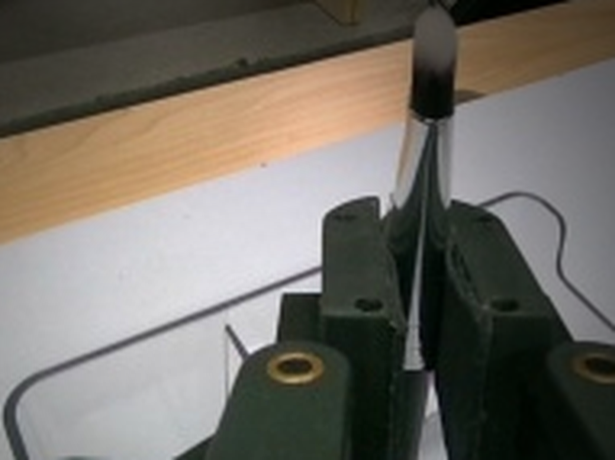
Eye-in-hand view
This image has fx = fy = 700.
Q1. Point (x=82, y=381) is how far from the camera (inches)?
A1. 9.5 in

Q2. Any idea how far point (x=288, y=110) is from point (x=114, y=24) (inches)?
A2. 53.3 in

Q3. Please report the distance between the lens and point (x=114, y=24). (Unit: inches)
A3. 63.6 in

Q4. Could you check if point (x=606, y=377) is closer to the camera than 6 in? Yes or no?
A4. yes

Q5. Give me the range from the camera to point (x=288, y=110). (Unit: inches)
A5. 15.7 in

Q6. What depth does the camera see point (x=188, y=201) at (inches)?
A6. 12.2 in

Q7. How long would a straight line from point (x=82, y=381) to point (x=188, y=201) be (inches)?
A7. 3.8 in

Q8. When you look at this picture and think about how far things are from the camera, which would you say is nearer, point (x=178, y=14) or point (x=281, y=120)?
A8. point (x=281, y=120)

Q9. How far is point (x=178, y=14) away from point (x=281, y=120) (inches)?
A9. 54.7 in

